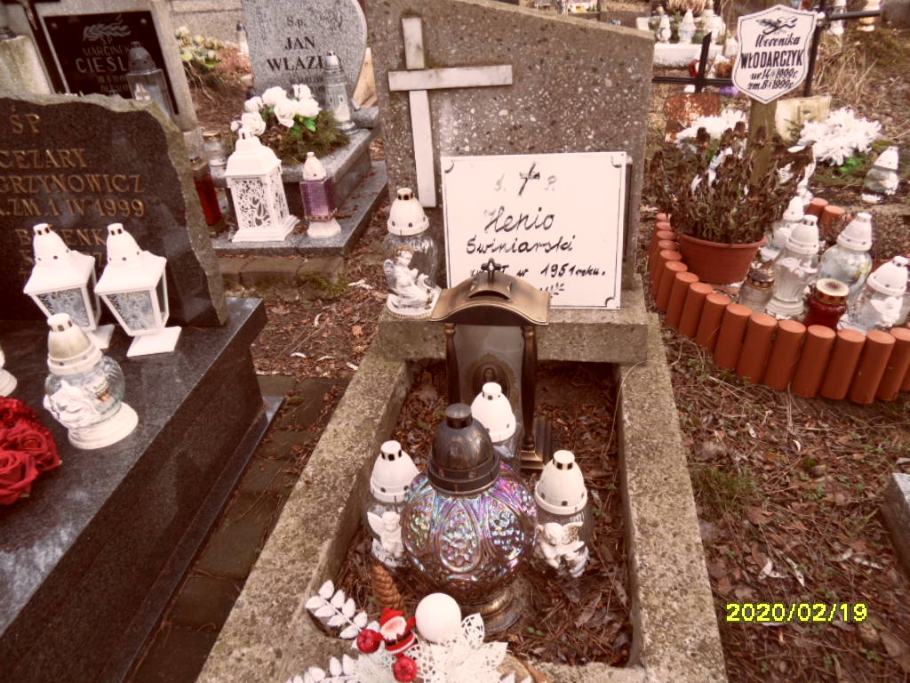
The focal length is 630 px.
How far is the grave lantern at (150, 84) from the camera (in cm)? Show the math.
Endpoints: (133, 41), (172, 118)
Actual span ≈ 35.6 cm
Apparent span = √((172 − 133)² + (118 − 41)²) = 86 px
Distance from the camera = focal length × actual span ÷ apparent span = 630 × 35.6 ÷ 86 = 260.8 cm
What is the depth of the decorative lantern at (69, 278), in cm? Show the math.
Endpoints: (35, 225), (106, 348)
Actual span ≈ 28.7 cm
Apparent span = √((106 − 35)² + (348 − 225)²) = 142 px
Distance from the camera = focal length × actual span ÷ apparent span = 630 × 28.7 ÷ 142 = 127.3 cm
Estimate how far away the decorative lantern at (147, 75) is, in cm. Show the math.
Endpoints: (133, 42), (172, 118)
Actual span ≈ 35.8 cm
Apparent span = √((172 − 133)² + (118 − 42)²) = 85 px
Distance from the camera = focal length × actual span ÷ apparent span = 630 × 35.8 ÷ 85 = 265.3 cm
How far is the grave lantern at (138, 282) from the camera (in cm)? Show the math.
Endpoints: (119, 223), (147, 355)
Actual span ≈ 26.7 cm
Apparent span = √((147 − 119)² + (355 − 223)²) = 135 px
Distance from the camera = focal length × actual span ÷ apparent span = 630 × 26.7 ÷ 135 = 124.6 cm
